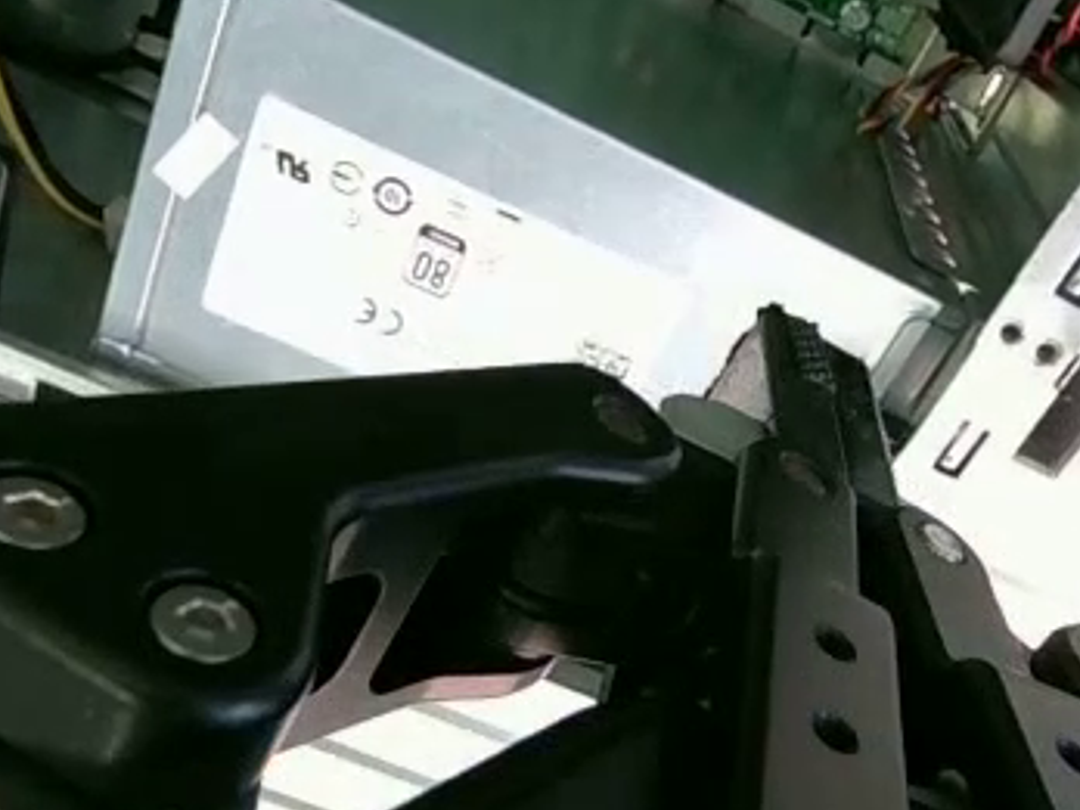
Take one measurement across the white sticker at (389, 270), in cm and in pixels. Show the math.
True size ≈ 7.6 cm
Endpoints: (231, 199), (632, 381)
Size in pixels = sqrt((632 - 231)^2 + (381 - 199)^2) = 440 px
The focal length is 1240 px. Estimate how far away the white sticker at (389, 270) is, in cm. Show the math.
Distance = focal length * true size / size in pixels = 1240 * 7.6 / 440 = 21.4 cm
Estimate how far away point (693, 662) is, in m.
0.107
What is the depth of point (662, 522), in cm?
11.6
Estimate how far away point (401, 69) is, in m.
0.197
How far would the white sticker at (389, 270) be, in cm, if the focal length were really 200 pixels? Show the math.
Distance = focal length * true size / size in pixels = 200 * 7.6 / 440 = 3.5 cm
